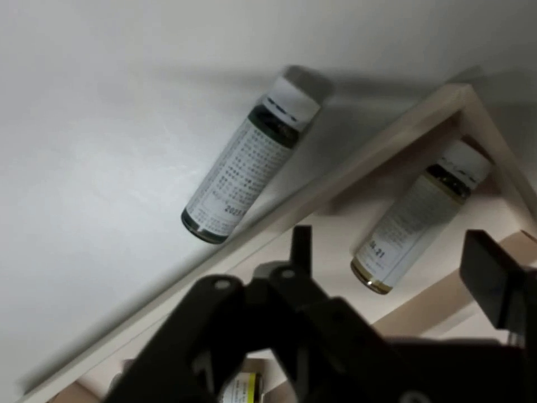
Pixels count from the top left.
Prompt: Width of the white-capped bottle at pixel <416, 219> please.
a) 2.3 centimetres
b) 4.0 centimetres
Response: a)

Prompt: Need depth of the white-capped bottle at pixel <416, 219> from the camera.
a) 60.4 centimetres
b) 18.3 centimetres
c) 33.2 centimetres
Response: b)

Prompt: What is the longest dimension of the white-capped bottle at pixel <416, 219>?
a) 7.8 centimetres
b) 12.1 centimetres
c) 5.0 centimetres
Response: a)

